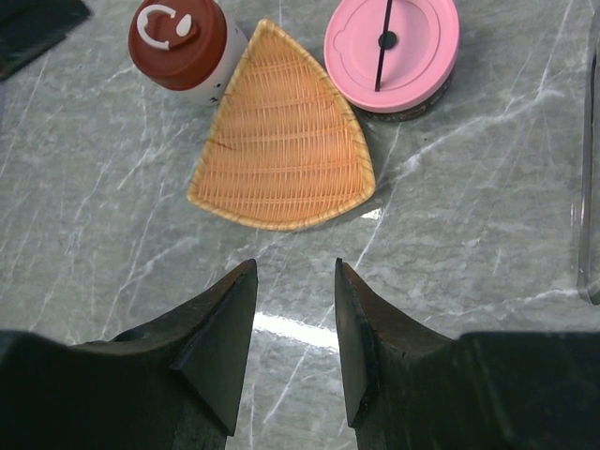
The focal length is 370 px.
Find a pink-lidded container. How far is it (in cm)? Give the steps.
Location: (392, 52)
Edges: (325, 60), (455, 60)
Span in pixels = 455 − 325 = 130 px
Real span ≈ 11.8 cm
Depth = focal length × real span ÷ span in pixels = 370 × 11.8 ÷ 130 = 33.6 cm
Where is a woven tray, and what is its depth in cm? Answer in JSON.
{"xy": [286, 150], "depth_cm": 44.5}
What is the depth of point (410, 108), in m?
0.350
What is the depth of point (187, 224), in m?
0.502
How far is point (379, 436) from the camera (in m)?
0.071
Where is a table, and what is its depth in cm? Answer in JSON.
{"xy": [451, 280], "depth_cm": 37.7}
